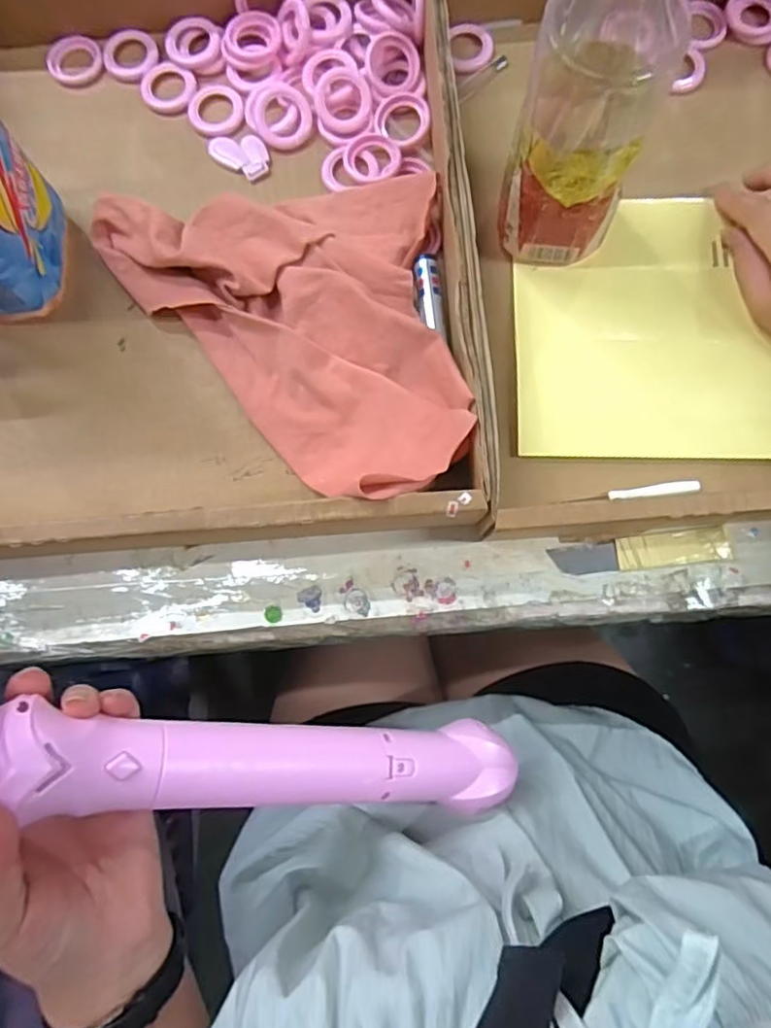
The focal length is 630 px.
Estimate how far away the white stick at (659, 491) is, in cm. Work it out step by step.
Endpoints: (607, 497), (700, 485)
Real size ≈ 5.6 cm
Apparent size = √((700 − 607)² + (497 − 485)²) = 94 px
Depth = focal length × real size / apparent size = 630 × 5.6 / 94 = 37.5 cm
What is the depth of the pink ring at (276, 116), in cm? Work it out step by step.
Endpoints: (281, 81), (281, 152)
Real size ≈ 4.7 cm
Apparent size = 152 − 81 = 71 px
Depth = focal length × real size / apparent size = 630 × 4.7 / 71 = 41.7 cm
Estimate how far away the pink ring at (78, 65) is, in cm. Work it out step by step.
Endpoints: (45, 61), (103, 61)
Real size ≈ 4.0 cm
Apparent size = 103 − 45 = 58 px
Depth = focal length × real size / apparent size = 630 × 4.0 / 58 = 43.4 cm
